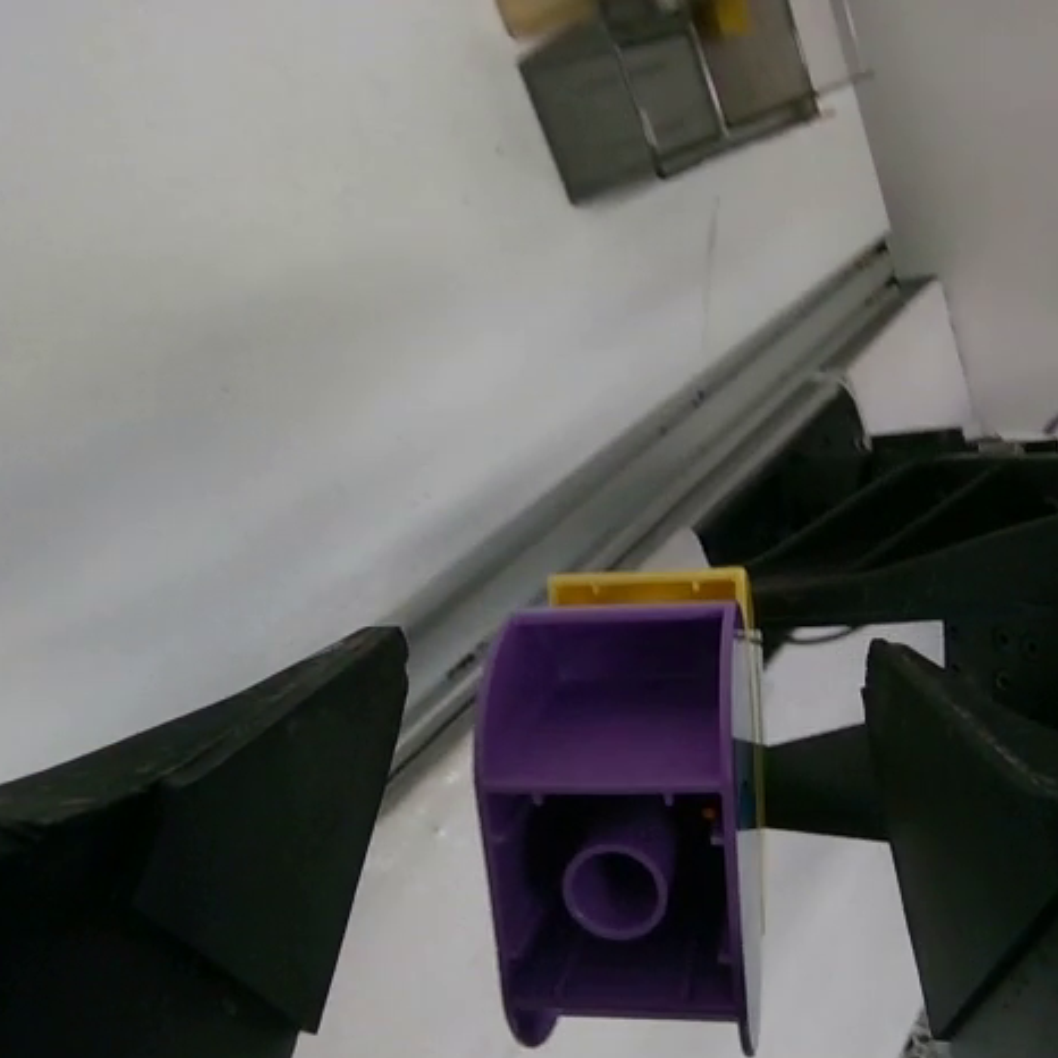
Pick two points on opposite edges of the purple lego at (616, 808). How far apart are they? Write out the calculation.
Real size ≈ 5.2 cm
Edge pixels: (610, 607), (623, 1015)
Size in pixels = √((623 - 610)² + (1015 - 607)²) = 408 px
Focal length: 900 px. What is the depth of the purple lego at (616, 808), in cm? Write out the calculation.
Distance from the camera = focal length · real size / size in pixels = 900 · 5.2 / 408 = 11.5 cm
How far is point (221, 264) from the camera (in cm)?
32.5
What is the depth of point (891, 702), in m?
0.133
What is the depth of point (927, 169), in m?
0.716
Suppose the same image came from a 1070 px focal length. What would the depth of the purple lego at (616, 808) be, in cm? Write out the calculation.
Distance from the camera = focal length · real size / size in pixels = 1070 · 5.2 / 408 = 13.6 cm
